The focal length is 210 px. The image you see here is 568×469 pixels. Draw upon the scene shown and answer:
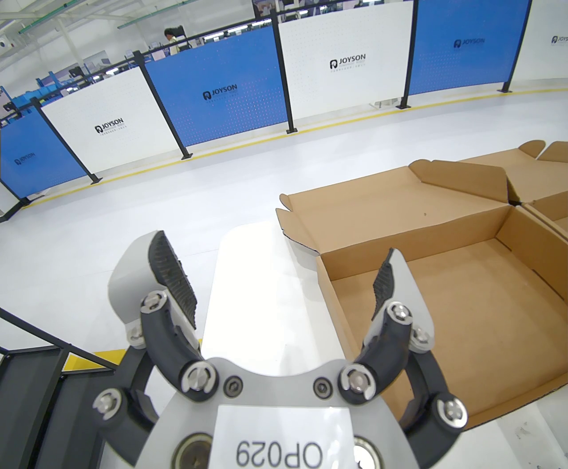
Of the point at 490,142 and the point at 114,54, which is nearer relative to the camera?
the point at 490,142

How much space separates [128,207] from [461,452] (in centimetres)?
254.8

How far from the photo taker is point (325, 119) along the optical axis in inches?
105.88

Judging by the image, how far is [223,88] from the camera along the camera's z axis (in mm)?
2381

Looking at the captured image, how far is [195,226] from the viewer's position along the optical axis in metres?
1.670

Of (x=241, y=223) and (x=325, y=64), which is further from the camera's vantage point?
(x=325, y=64)

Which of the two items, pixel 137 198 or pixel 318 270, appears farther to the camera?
pixel 137 198

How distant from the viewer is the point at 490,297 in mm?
270

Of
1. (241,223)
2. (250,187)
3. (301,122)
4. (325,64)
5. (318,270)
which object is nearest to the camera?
(318,270)

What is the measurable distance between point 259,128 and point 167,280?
118.45 inches

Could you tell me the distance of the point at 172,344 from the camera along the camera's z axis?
0.073 m

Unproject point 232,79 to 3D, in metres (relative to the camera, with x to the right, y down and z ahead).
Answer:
(-0.485, -1.798, 2.330)

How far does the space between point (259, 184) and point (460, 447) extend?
191.6 cm

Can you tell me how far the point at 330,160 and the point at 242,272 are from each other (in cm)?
188.4

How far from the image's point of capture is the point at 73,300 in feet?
4.319

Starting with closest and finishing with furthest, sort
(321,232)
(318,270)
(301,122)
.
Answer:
(318,270), (321,232), (301,122)

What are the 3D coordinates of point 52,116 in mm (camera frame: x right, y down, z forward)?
(-2612, -1435, 2235)

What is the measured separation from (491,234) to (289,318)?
353mm

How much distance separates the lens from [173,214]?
1.840 metres

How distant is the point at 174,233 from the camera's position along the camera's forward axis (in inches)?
65.08

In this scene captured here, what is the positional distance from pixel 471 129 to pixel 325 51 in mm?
1694

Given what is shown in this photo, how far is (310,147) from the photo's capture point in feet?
7.376

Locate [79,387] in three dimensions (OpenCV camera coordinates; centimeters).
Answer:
(-71.3, 54.1, 70.2)
